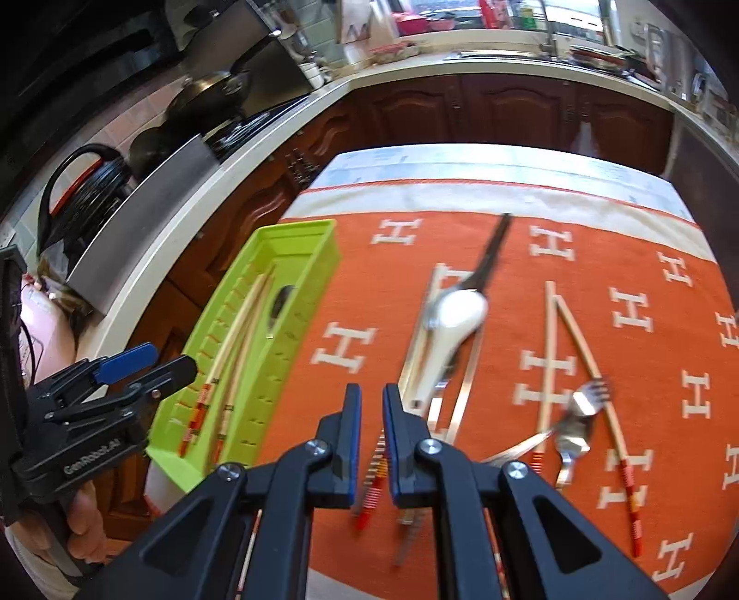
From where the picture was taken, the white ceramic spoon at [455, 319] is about 21.2 centimetres away.
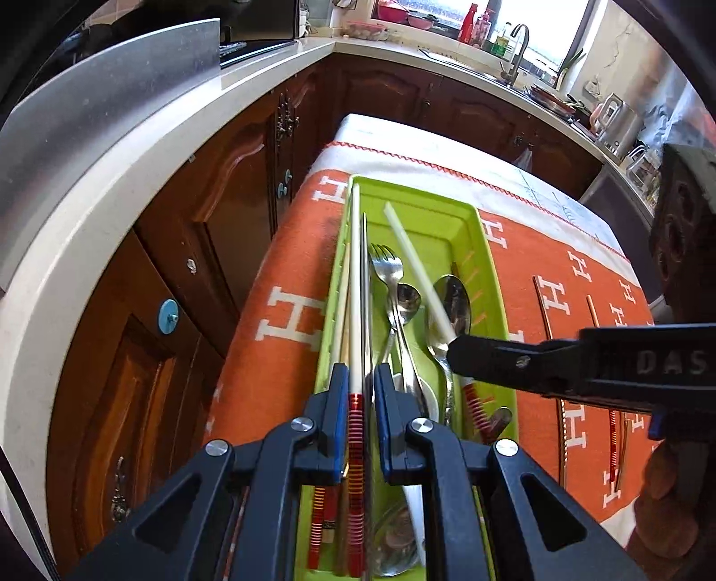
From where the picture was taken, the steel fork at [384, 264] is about 20.0 centimetres away.
